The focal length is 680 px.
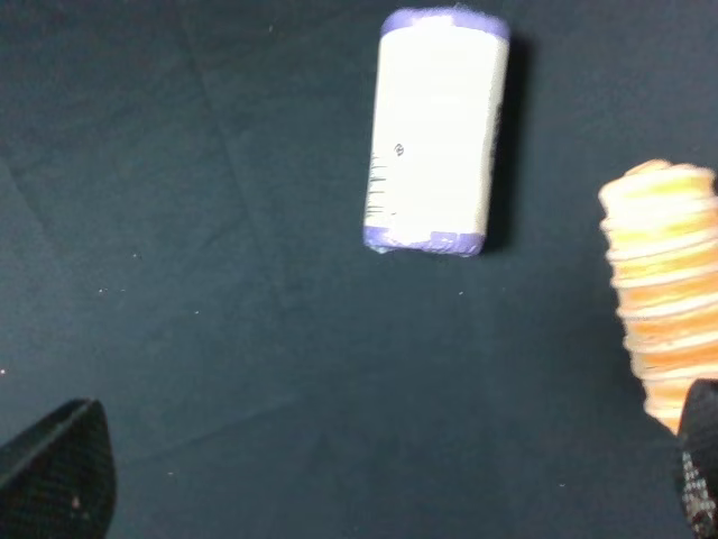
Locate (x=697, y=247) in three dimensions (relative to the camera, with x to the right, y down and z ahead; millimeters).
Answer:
(164, -9, 332)

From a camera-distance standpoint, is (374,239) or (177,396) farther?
(177,396)

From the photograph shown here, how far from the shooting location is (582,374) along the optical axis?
389 millimetres

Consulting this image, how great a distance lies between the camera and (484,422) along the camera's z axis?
1.310 ft

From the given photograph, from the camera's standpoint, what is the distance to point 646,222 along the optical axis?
339 mm

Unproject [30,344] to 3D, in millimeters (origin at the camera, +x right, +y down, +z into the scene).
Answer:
(-205, 49, 433)

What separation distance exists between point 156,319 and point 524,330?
0.221 m

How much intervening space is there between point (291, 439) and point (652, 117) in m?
0.275

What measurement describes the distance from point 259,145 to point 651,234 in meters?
0.218

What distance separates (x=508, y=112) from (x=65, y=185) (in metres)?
0.267

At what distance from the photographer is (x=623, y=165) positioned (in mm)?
374

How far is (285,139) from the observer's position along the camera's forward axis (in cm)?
39.8

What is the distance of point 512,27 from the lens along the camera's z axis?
374 mm

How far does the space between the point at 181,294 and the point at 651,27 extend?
0.304m

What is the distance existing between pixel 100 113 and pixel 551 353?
30.0 centimetres

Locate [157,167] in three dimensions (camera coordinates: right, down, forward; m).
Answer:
(-0.120, -0.059, 0.411)

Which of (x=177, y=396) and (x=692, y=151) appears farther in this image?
(x=177, y=396)

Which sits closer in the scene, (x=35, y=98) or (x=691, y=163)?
(x=691, y=163)

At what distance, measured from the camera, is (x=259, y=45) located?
395 mm

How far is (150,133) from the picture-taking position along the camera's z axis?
40.9cm

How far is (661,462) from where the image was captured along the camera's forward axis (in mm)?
387
